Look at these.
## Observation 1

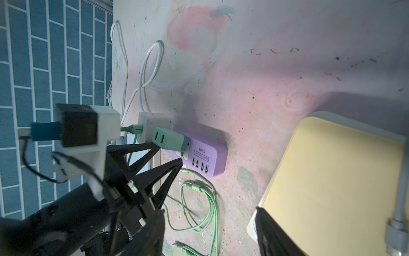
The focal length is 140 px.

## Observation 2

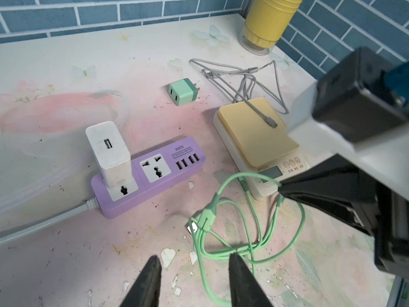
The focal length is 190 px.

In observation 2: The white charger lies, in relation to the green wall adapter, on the left side of it in the image.
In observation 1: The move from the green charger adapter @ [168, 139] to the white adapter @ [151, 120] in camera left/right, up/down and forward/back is 3.2 cm left, 2.9 cm up and 1.0 cm forward.
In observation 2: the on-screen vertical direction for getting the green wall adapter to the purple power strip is down
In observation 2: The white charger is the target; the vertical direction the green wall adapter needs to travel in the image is down.
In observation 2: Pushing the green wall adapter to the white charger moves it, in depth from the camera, closer
